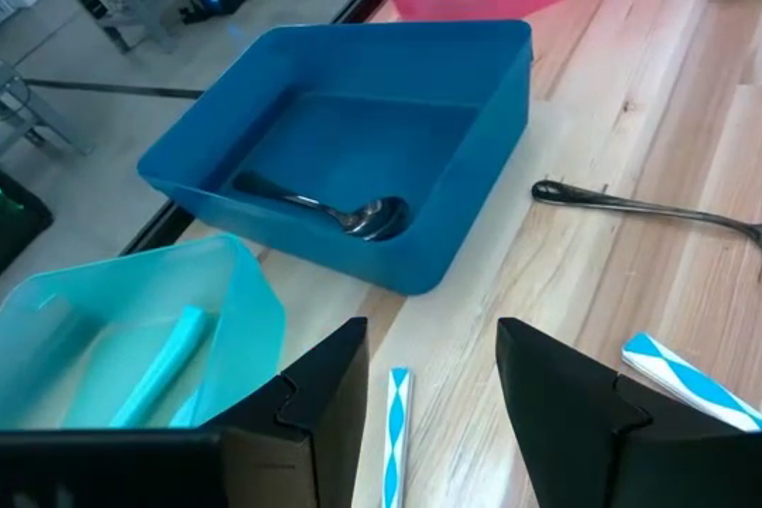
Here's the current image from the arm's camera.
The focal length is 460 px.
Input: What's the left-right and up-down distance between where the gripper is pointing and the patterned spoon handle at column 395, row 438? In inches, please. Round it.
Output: left: 0; down: 4
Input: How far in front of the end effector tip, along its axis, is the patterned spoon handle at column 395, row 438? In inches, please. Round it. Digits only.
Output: 3
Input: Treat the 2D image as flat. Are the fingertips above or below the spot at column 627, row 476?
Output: above
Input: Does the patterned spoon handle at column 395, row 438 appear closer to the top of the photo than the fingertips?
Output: no
